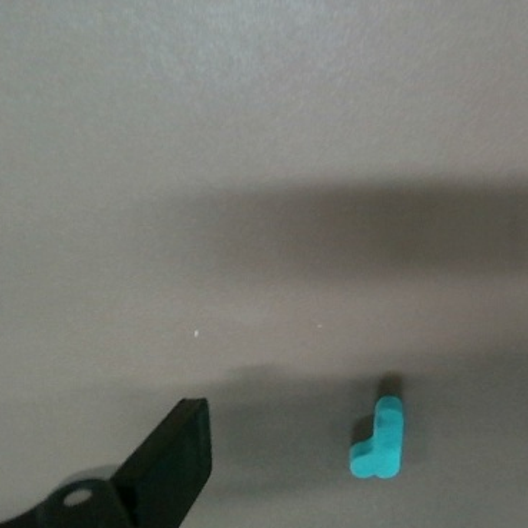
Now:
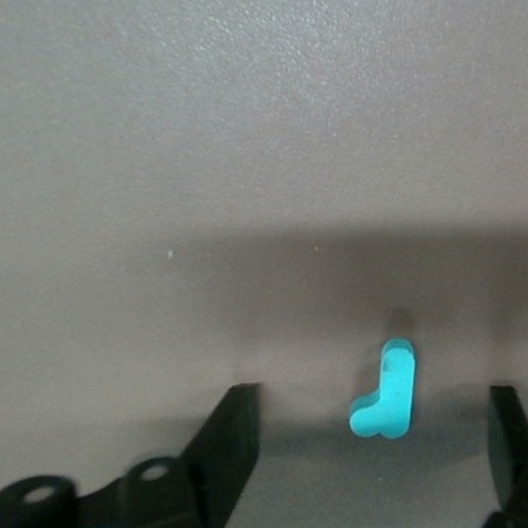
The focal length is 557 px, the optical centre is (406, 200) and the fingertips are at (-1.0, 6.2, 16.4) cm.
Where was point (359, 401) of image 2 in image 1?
[357, 448]
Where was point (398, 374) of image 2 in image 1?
[389, 429]
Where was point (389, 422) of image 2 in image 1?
[383, 465]
